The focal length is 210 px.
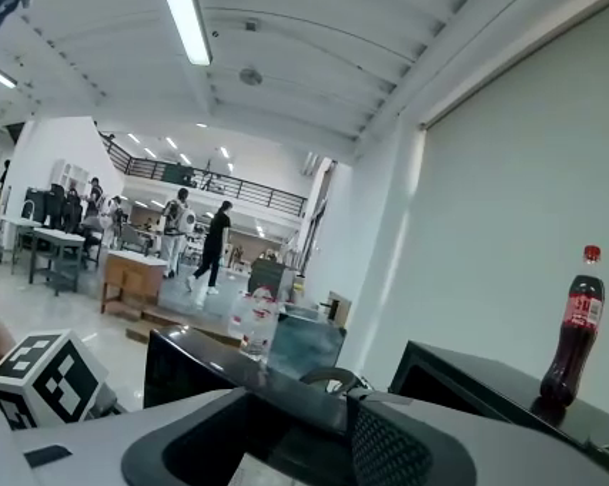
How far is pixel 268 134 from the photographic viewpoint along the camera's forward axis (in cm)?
251.1

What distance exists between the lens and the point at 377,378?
1158 mm

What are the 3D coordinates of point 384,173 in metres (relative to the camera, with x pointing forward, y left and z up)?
(1.679, -0.629, 0.567)

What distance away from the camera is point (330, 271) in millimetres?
2321

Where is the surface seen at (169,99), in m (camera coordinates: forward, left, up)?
(2.345, 1.694, 1.943)

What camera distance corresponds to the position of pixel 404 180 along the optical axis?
1.53 metres

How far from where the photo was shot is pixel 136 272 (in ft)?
5.82

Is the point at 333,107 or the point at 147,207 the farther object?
the point at 147,207

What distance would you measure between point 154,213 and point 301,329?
379.8 centimetres

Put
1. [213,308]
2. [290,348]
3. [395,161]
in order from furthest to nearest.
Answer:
1. [213,308]
2. [395,161]
3. [290,348]

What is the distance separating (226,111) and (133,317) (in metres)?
2.58

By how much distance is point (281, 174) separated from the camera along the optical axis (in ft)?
13.92

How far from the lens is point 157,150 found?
3.65 m

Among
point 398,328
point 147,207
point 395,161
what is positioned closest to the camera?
point 398,328

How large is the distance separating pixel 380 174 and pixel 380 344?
132.9cm

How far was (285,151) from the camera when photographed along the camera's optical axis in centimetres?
412.9

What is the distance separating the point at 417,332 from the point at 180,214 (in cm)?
321.6

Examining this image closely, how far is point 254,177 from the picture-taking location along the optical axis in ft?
14.05

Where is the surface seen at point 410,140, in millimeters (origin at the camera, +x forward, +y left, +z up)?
(1575, -812, 820)

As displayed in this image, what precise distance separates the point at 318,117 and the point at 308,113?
0.12 m

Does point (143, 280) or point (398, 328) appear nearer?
point (398, 328)

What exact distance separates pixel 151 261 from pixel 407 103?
9.074ft
